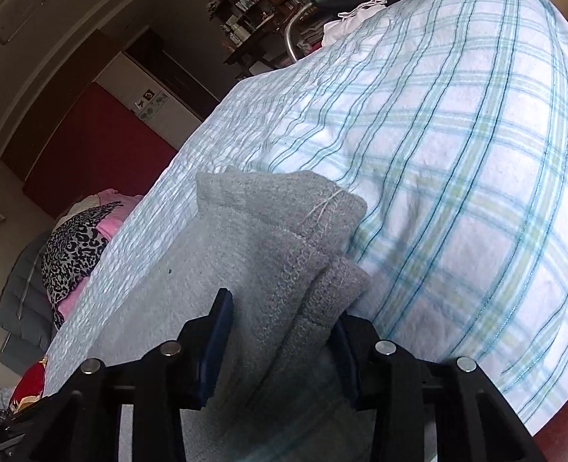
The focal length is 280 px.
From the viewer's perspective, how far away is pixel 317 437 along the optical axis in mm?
86

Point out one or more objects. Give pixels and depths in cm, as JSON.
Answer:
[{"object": "pants", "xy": [261, 247], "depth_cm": 12.9}]

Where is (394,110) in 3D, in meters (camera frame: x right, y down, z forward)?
(0.065, -0.070, 0.141)

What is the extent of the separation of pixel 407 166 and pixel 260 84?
608 millimetres

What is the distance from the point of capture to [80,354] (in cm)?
45.1

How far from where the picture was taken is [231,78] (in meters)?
4.03

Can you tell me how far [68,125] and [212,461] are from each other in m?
4.06

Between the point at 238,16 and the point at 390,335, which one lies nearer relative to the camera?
the point at 390,335

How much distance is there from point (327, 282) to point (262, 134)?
0.30 meters

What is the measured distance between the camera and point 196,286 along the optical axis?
6.71 inches

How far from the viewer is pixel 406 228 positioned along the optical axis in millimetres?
103

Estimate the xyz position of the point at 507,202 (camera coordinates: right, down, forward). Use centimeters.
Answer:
(7.7, -1.0, 7.2)

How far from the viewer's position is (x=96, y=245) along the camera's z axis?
1.05 meters

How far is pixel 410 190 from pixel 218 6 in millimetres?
3530

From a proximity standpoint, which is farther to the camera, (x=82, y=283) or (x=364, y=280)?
(x=82, y=283)

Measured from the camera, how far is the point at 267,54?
3.08 m

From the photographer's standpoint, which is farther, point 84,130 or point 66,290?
point 84,130

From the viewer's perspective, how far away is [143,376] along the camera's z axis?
0.205ft
